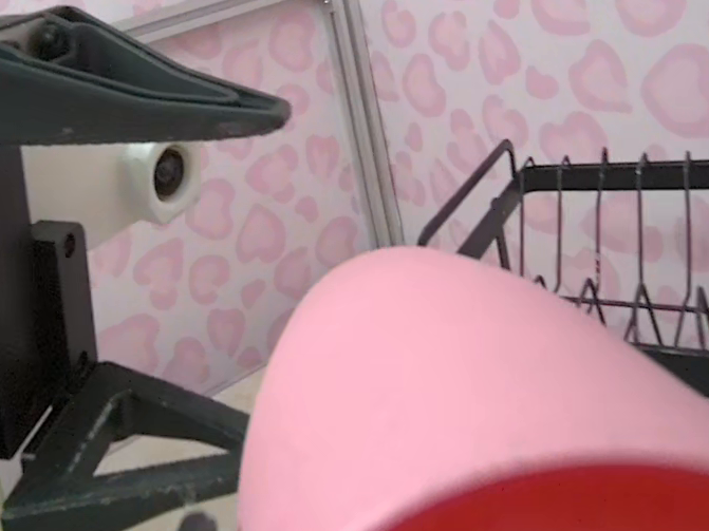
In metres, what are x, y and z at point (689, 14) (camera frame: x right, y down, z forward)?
(0.257, -0.188, 0.591)

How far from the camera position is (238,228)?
884 mm

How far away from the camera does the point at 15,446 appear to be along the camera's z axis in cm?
21.2

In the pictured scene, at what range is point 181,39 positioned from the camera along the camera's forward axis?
30.75 inches

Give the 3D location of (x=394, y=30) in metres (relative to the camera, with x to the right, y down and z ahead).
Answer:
(0.045, -0.266, 0.845)

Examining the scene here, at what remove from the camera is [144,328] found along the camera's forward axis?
838 millimetres

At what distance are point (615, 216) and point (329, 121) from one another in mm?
364

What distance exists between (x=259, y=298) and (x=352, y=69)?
0.299 m

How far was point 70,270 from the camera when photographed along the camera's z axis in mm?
217

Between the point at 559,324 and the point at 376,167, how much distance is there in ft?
2.814

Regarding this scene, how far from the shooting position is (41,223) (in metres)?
0.214

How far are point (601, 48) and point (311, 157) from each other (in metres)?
0.383

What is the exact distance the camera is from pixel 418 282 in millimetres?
117

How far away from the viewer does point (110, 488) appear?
0.634 ft

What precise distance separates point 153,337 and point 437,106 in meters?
0.424

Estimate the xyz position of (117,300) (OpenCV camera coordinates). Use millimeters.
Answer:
(-280, 38, 813)

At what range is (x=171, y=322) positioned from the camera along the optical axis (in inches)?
33.78
